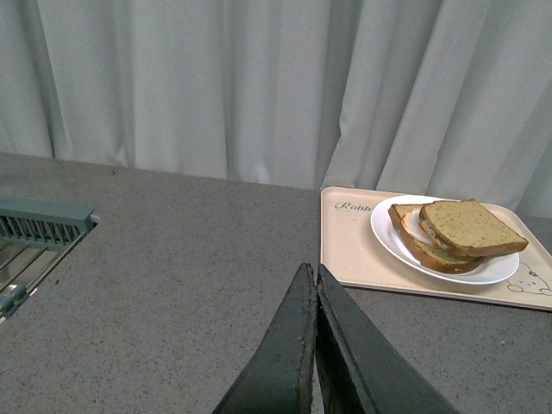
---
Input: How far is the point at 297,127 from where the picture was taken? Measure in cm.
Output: 63.8
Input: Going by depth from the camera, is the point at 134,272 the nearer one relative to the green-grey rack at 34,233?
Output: yes
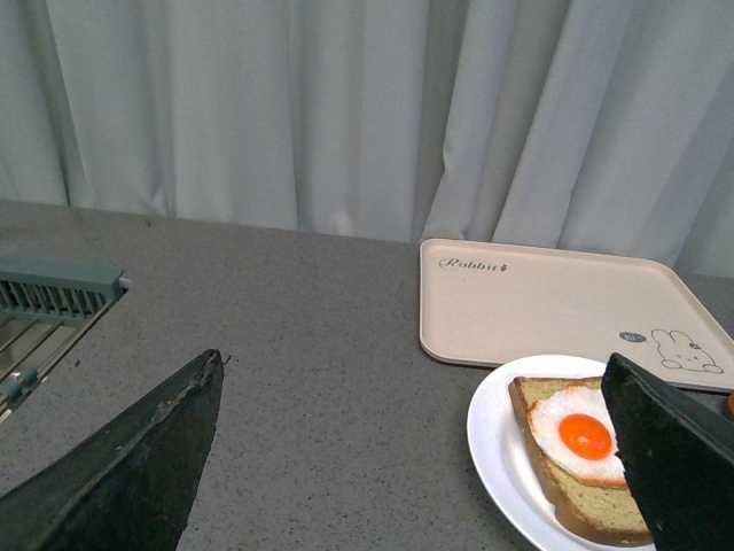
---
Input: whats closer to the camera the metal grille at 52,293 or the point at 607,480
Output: point at 607,480
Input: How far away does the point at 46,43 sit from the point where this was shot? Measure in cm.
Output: 63.3
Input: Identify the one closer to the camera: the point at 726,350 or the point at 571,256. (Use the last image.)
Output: point at 726,350
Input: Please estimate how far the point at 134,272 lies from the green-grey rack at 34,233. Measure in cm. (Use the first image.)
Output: 26.7
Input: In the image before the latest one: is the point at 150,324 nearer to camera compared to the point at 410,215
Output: yes
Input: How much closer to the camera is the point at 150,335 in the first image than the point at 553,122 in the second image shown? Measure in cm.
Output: 18.6
